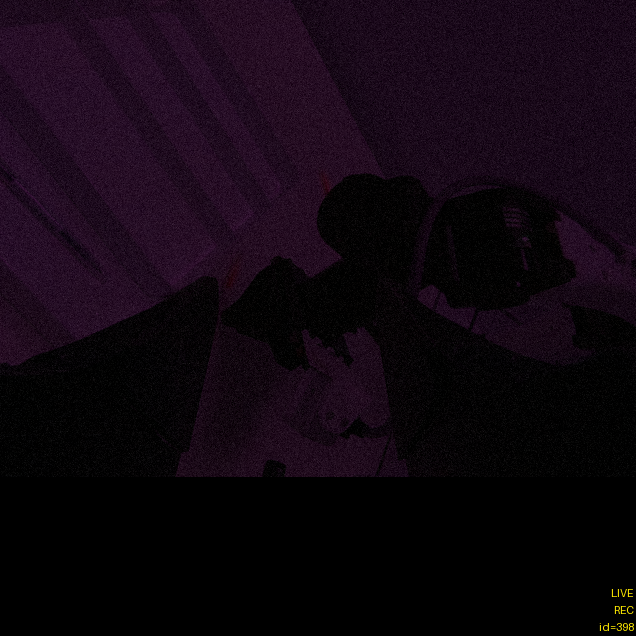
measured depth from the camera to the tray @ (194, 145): 454 millimeters.
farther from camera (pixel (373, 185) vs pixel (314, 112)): Pixel (314, 112).
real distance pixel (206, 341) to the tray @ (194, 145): 366 millimeters.
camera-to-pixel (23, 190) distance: 300 millimeters.
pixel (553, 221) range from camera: 301 millimeters.
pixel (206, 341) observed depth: 133 millimeters.
